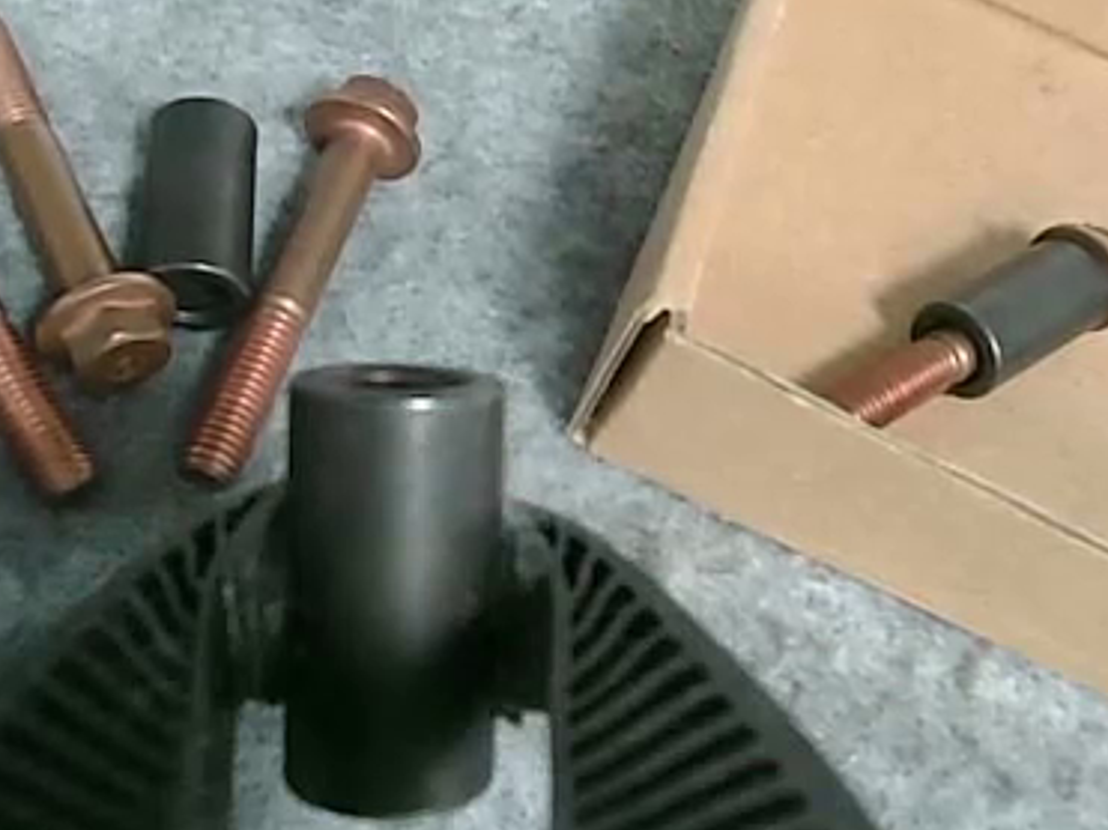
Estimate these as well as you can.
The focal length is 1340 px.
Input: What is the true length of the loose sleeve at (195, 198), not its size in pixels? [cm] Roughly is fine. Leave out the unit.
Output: 4
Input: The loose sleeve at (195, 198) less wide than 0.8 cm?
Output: no
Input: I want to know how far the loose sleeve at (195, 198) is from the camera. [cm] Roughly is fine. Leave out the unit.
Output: 20
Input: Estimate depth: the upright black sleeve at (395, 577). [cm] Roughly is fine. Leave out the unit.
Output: 11
